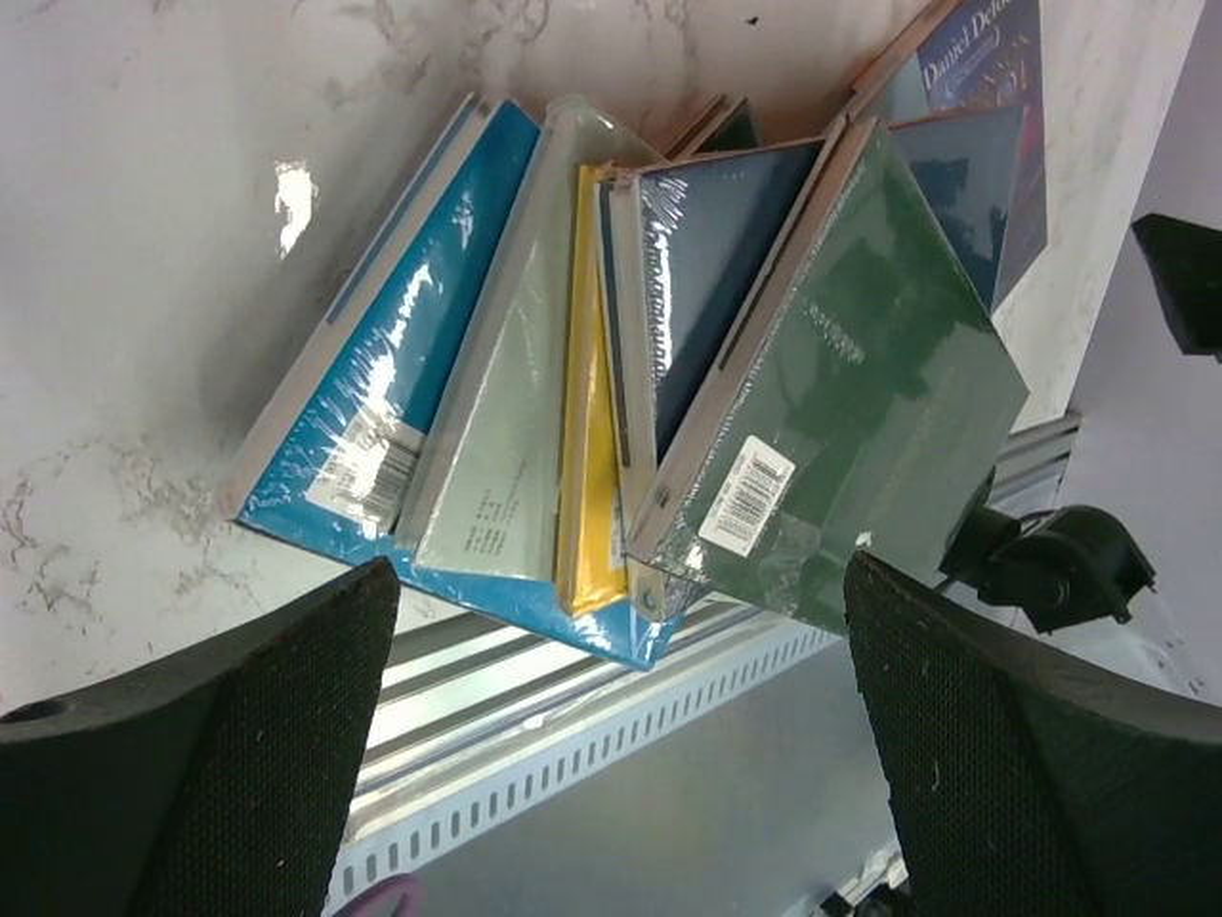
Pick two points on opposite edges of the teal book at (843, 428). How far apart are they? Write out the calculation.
Real span ≈ 14.8 cm
Endpoints: (754, 602), (944, 235)
Apparent span = √((944 - 754)² + (602 - 235)²) = 413 px
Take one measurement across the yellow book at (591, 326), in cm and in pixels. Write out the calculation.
Real span ≈ 14.7 cm
Endpoints: (591, 167), (591, 610)
Apparent span = 610 - 167 = 443 px
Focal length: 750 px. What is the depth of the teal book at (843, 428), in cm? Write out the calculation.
Distance from the camera = focal length × real span / apparent span = 750 × 14.8 / 413 = 26.9 cm
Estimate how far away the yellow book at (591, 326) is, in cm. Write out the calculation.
Distance from the camera = focal length × real span / apparent span = 750 × 14.7 / 443 = 24.9 cm
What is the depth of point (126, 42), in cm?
19.3
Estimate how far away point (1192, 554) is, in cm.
73.3
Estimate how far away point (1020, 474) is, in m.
0.730
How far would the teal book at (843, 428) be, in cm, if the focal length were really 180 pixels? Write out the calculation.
Distance from the camera = focal length × real span / apparent span = 180 × 14.8 / 413 = 6.5 cm
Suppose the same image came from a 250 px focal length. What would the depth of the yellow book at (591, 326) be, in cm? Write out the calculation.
Distance from the camera = focal length × real span / apparent span = 250 × 14.7 / 443 = 8.3 cm
